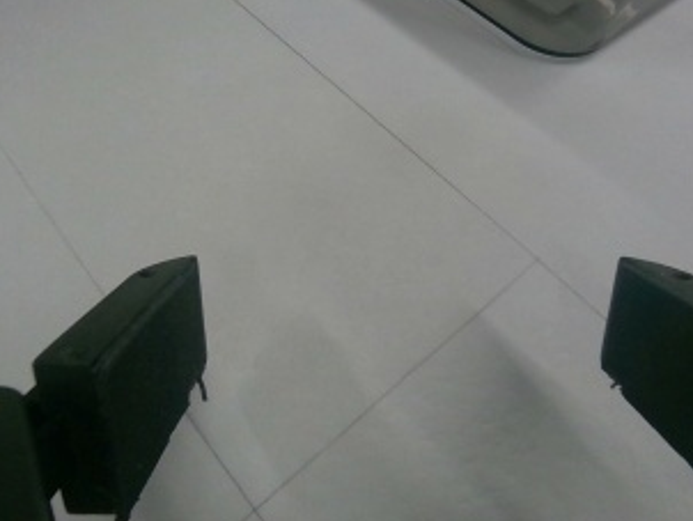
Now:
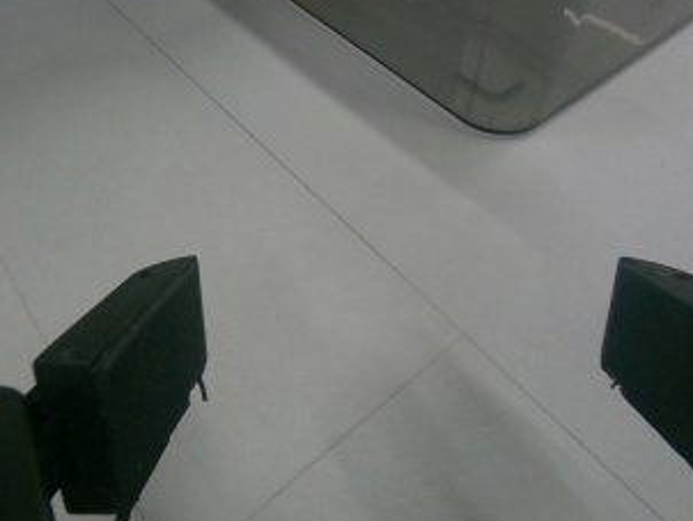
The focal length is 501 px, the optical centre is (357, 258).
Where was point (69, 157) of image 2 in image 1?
[89, 64]
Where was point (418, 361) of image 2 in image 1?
[490, 288]
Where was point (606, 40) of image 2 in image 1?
out of view
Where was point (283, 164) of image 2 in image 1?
[329, 80]
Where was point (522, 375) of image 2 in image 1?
[596, 303]
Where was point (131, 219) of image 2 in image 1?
[166, 133]
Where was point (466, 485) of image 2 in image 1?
[548, 412]
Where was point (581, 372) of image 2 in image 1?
hidden
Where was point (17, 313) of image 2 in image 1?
[46, 231]
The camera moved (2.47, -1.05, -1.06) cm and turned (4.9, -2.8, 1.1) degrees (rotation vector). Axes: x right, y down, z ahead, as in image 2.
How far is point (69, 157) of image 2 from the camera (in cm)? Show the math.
Match in image 1: (89, 64)
Lens distortion: small
With the camera's turn undone = (89, 64) rotated by (-4.9, 2.8, -1.1) degrees = (124, 120)
Disparity in x = 124 − 69 = 55 px
Pixels from centre = 124 − 357 = -233 px
Depth = (focal length × move right − pixels from centre × move ahead) / disparity = (501 × 2.47 − (-233) × (-1.06)) / 55 = (1237.47 − 246.98) / 55 = 990.49 / 55 = 18.0 cm
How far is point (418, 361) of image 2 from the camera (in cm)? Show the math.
Match in image 1: (490, 288)
Lens distortion: small
With the camera's turn undone = (490, 288) rotated by (-4.9, 2.8, -1.1) degrees = (519, 329)
Disparity in x = 519 − 418 = 101 px
Pixels from centre = 519 − 357 = 162 px
Depth = (focal length × move right − pixels from centre × move ahead) / disparity = (501 × 2.47 − 162 × (-1.06)) / 101 = (1237.47 − (-171.72)) / 101 = 1409.19 / 101 = 14.0 cm
